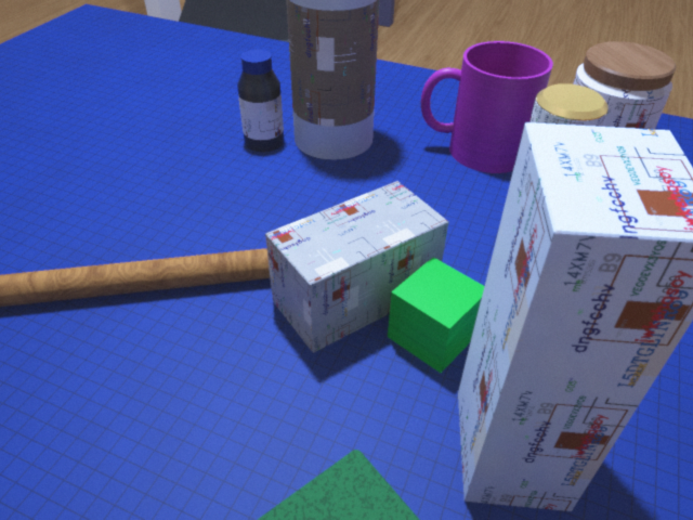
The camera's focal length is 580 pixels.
Checking: how far is the box near <351, 261> from my camera right now? Reply in plain English. 39.4 centimeters from the camera.
Checking: how far is the bottle near <260, 102> from my camera right now? Reply in plain English. 58.6 centimeters from the camera.
Checking: how far is the cube near <434, 313> from my camera right now? Reply in plain English. 39.1 centimeters from the camera.
Checking: how far is pixel <230, 418> from my camera right now? Reply in plain English. 38.6 centimeters from the camera.
Checking: how far is pixel <456, 496> from my camera right now? Reply in plain English. 34.9 centimeters from the camera.
